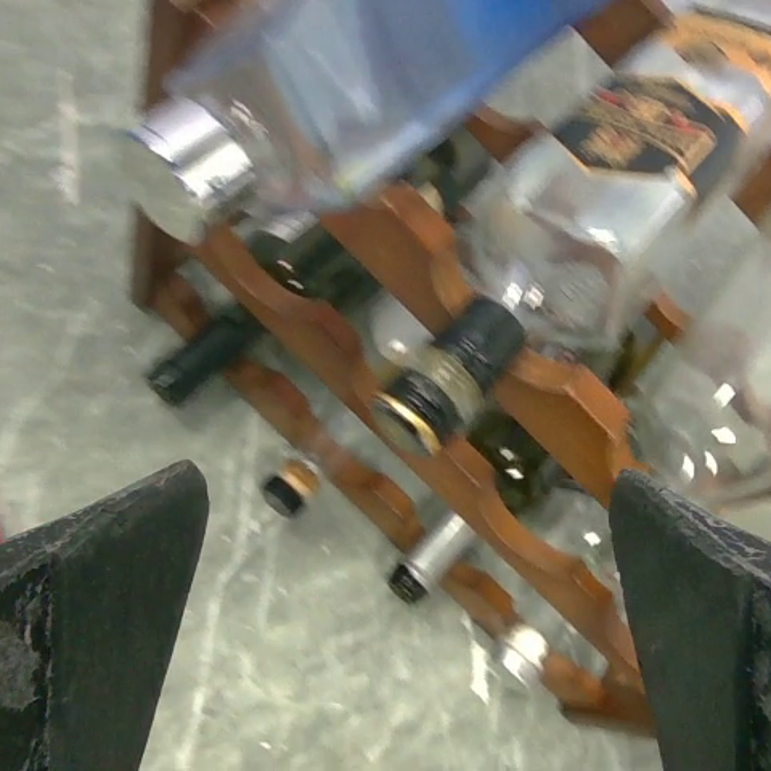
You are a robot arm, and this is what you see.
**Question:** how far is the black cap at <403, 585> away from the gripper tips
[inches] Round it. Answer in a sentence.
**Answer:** The black cap at <403, 585> is 12 in away.

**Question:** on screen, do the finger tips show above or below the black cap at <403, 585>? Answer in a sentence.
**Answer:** The finger tips appear above the black cap at <403, 585> in the camera image.

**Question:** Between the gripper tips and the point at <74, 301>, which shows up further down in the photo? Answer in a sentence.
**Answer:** The gripper tips are further down in the photo.

